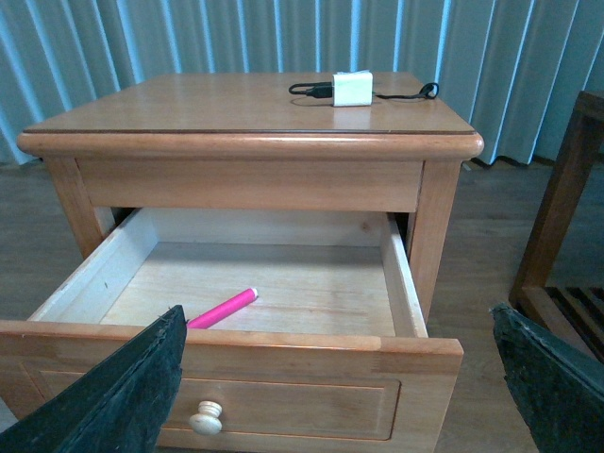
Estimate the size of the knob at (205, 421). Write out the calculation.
Actual size ≈ 2.4 cm
Edges: (205, 401), (205, 434)
Size in pixels = 434 − 401 = 33 px
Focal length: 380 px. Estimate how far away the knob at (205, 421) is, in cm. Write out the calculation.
Distance = focal length × actual size ÷ size in pixels = 380 × 2.4 ÷ 33 = 27.6 cm
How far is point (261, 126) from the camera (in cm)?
38.0
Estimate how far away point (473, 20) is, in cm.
135.3
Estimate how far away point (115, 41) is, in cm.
140.6
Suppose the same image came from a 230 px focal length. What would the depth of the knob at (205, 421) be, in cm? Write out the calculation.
Distance = focal length × actual size ÷ size in pixels = 230 × 2.4 ÷ 33 = 16.7 cm
